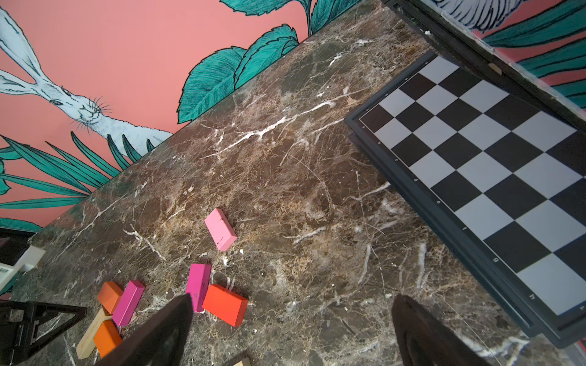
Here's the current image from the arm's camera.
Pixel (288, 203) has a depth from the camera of 30.0 centimetres.
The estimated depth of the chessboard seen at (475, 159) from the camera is 19.0 centimetres.
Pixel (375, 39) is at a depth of 33.8 centimetres.
